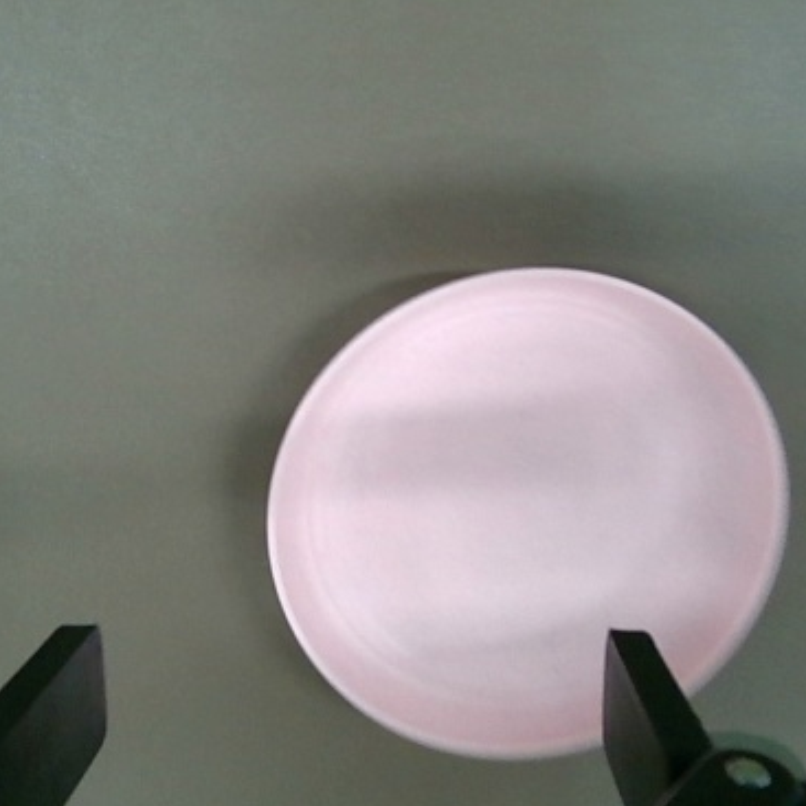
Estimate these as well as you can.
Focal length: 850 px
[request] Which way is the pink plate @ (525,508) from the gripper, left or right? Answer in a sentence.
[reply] In this image, the pink plate sits on the gripper's right.
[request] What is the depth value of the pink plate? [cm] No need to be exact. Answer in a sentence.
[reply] The pink plate lies at roughly 35 cm from the camera.
